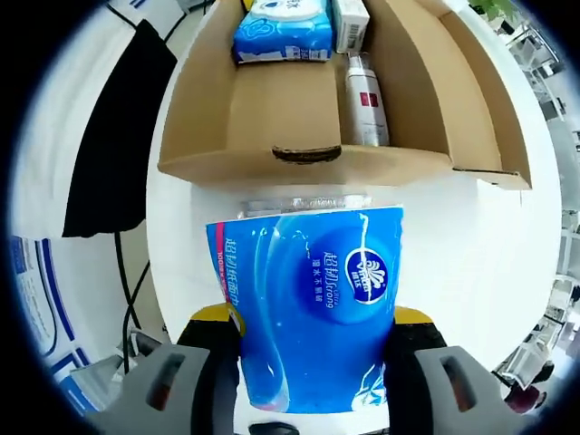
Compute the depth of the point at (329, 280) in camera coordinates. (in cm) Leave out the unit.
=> 6.8
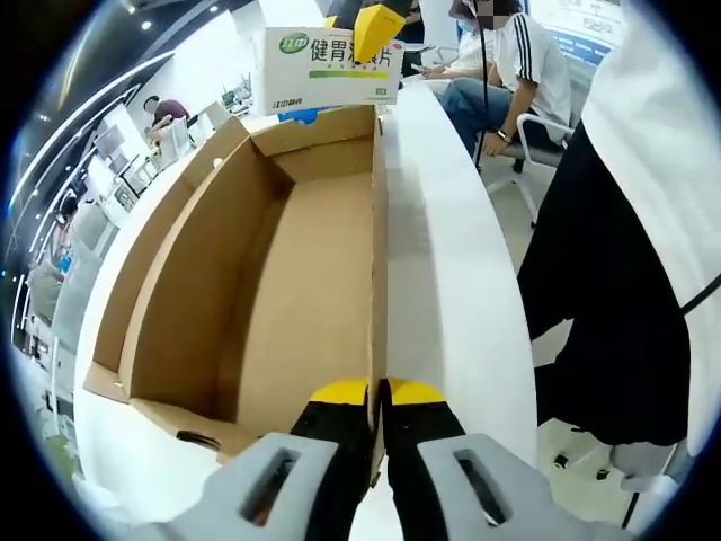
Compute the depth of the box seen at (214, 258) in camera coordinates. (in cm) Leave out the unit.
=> 18.0
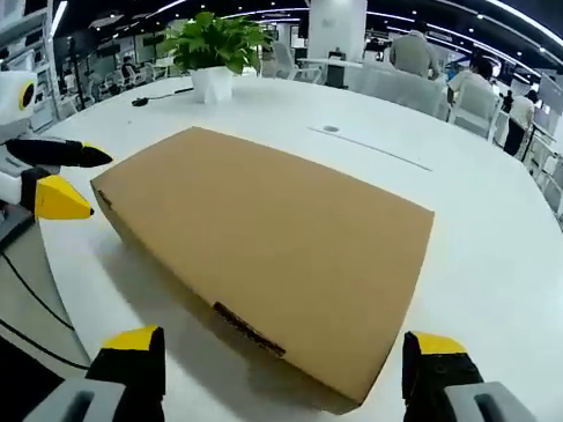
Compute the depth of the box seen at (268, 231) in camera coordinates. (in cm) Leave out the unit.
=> 14.9
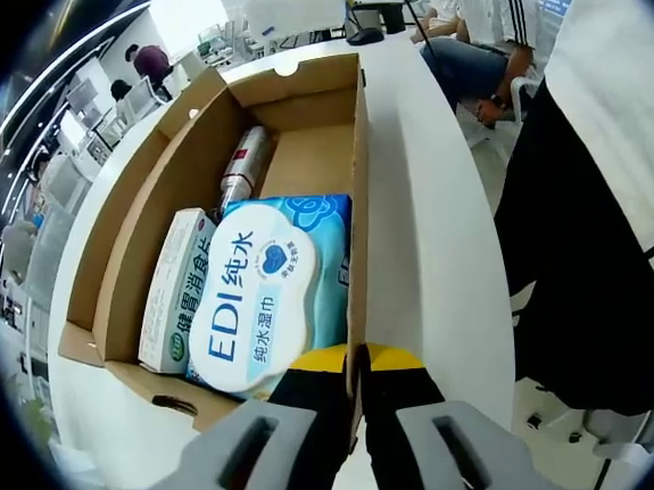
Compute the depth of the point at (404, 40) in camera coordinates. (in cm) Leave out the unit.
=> 40.8
